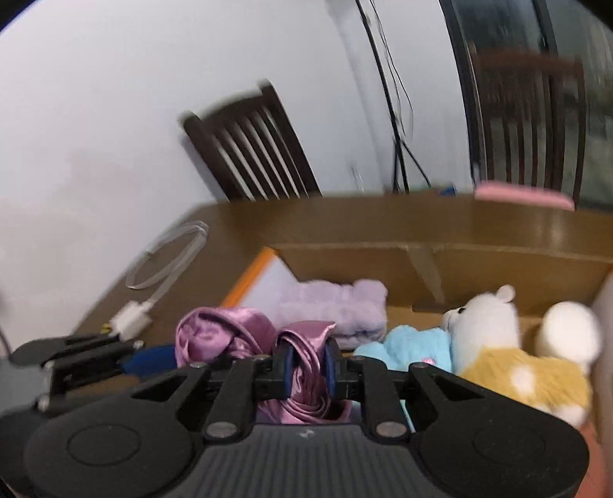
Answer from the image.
(1) Which has the larger depth value, the lilac fluffy cloth at 338,307 or the spot at pixel 369,471?
Solution: the lilac fluffy cloth at 338,307
(2) Using depth, how far is the light blue plush at 416,346 from the box at 346,261?
Solution: around 10.8 centimetres
(3) Could you estimate how far the box at 346,261 is from the camera?
Solution: around 26.2 centimetres
